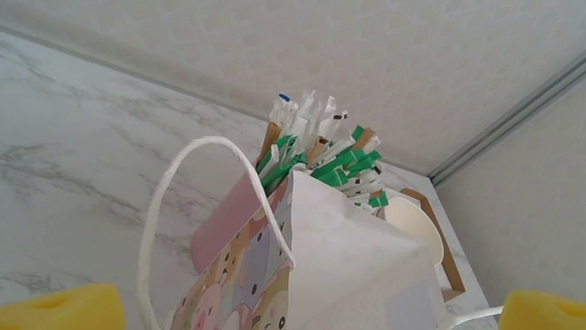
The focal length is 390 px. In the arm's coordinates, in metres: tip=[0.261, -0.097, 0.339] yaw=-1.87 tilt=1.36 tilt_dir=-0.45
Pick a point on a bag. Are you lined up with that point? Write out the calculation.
Bag: at (351, 317)
Going straight down, the gripper lands: below the picture
Offset right in the picture ≈ 0.133 m
Offset up in the picture ≈ 0.095 m
Picture right, in the arm's axes = (cos(yaw), sin(yaw)) = (cos(-1.87), sin(-1.87)) = (-0.295, -0.956)
Picture up, in the arm's axes = (-sin(yaw), cos(yaw)) = (0.956, -0.295)
Move = offset right × picture right + offset up × picture up = 0.133 × (-0.295, -0.956) + 0.095 × (0.956, -0.295) = (0.052, -0.155) m
New position = tip + move = (0.261, -0.097) + (0.052, -0.155) = (0.313, -0.252) m
Distance to move = √(0.052² + (-0.155)²) = 0.163 m
Lined up (within 0.02 m)? 0.163 ≥ 0.02, so no
